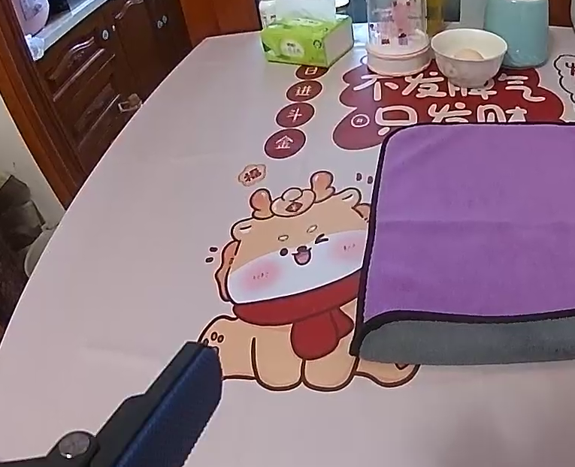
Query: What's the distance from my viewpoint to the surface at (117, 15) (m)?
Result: 1.691 metres.
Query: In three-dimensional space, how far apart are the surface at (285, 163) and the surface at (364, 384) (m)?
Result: 0.312 metres.
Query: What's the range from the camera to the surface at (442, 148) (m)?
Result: 0.537 metres.
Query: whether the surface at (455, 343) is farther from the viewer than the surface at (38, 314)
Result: No.
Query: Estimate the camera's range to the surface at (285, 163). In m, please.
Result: 0.585 metres.
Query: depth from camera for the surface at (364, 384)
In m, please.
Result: 0.367 metres.
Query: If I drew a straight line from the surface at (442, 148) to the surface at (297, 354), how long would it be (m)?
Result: 0.310 metres.
